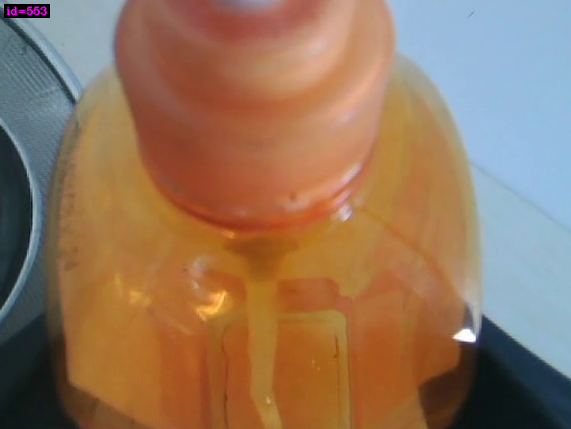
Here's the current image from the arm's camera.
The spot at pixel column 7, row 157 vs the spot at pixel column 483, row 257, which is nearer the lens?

the spot at pixel column 7, row 157

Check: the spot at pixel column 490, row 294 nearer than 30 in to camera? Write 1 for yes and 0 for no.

1

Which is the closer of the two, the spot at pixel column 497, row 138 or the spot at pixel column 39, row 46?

the spot at pixel column 39, row 46

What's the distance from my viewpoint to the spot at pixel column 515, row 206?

18.1 in

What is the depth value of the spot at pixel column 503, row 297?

15.9 in

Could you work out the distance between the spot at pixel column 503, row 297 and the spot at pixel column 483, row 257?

1.2 in

